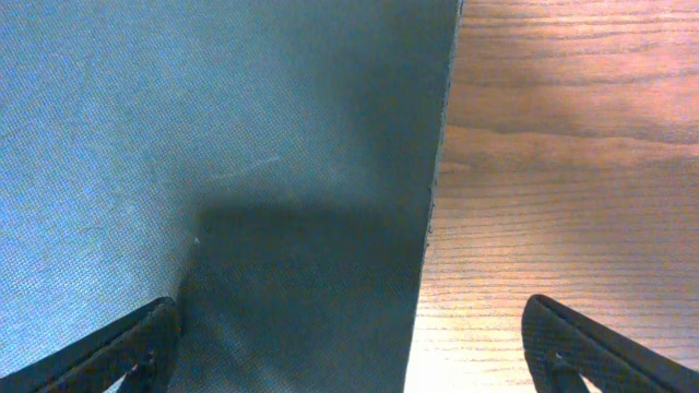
> Compute the norm of the vector from pixel (533, 222) to pixel (403, 73).
[A] 4.9 inches
[B] 2.4 inches
A
> Compute the norm of the vector from pixel (190, 237) to pixel (427, 329).
[A] 5.1 inches
[B] 16.5 inches
[C] 7.5 inches
[D] 11.1 inches
A
> Compute the norm of the vector from pixel (572, 118) to pixel (275, 117).
[A] 6.7 inches
[B] 2.9 inches
[C] 10.2 inches
[D] 4.4 inches
A
